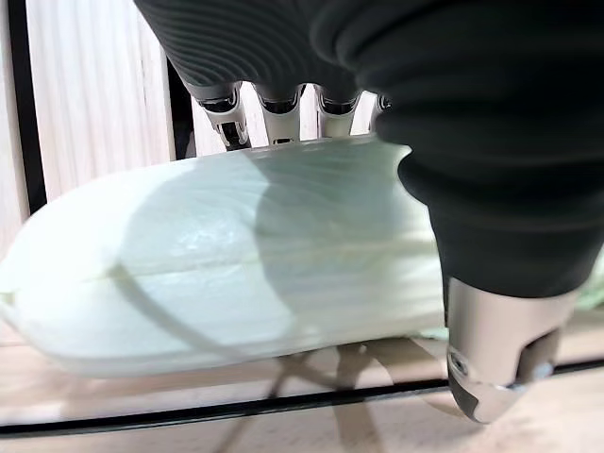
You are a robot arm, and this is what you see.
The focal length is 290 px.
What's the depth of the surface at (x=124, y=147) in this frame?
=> 0.155 m.
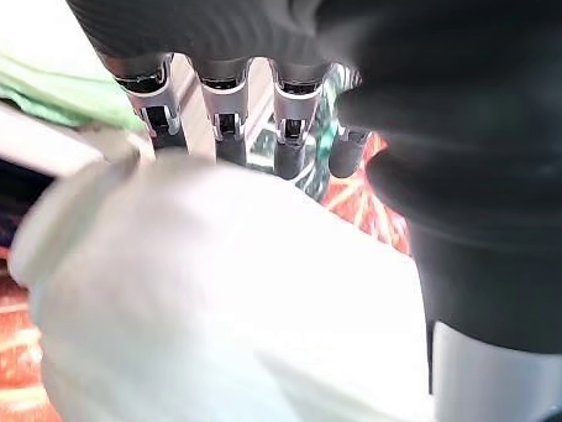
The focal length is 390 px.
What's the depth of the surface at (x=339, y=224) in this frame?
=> 0.127 m.
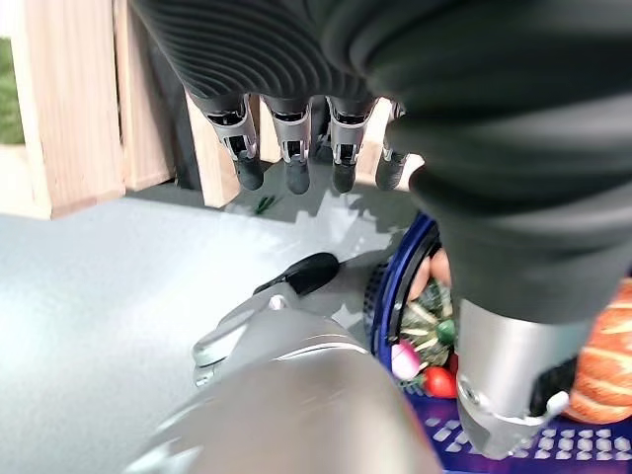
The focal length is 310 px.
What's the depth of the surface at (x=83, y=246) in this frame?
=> 0.673 m.
